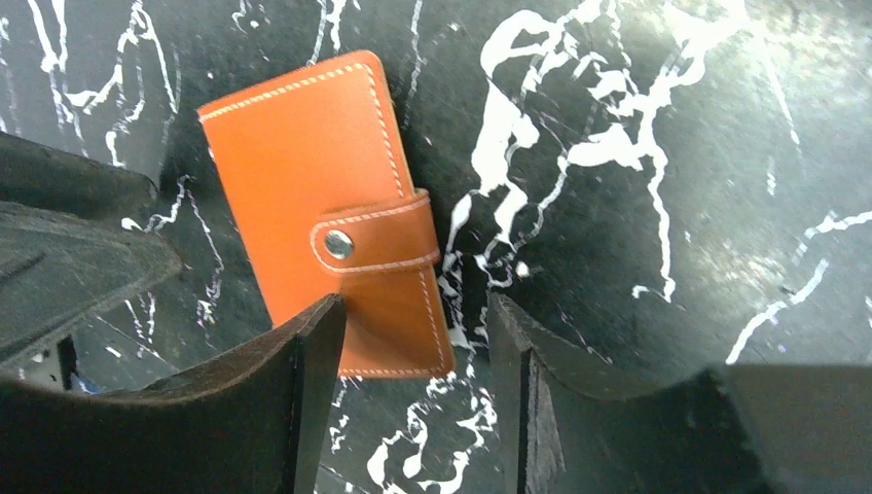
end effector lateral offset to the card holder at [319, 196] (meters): 0.03 left
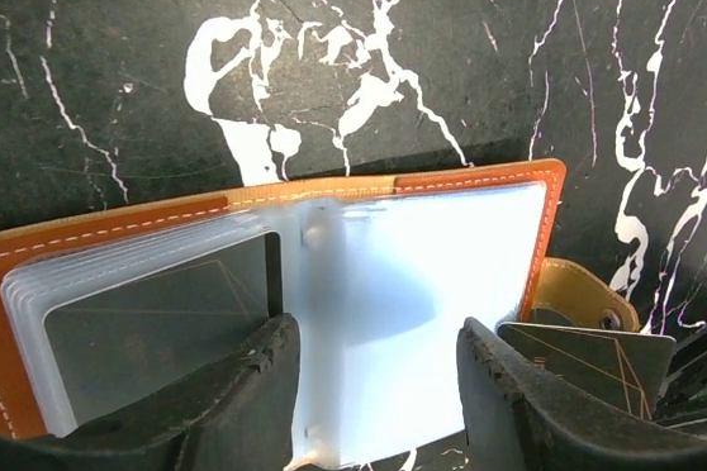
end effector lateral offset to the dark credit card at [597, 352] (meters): 0.07 right
